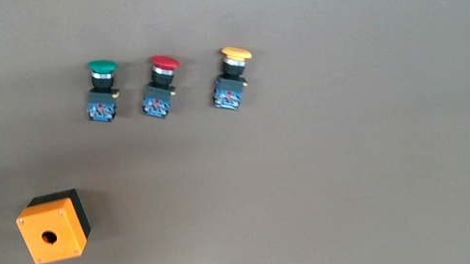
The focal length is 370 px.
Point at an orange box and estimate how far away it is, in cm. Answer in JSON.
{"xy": [55, 226], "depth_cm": 51.7}
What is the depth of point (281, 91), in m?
0.518
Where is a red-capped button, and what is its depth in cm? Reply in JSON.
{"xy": [166, 63], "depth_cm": 47.7}
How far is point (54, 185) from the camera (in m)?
0.564
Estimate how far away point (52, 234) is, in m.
0.538
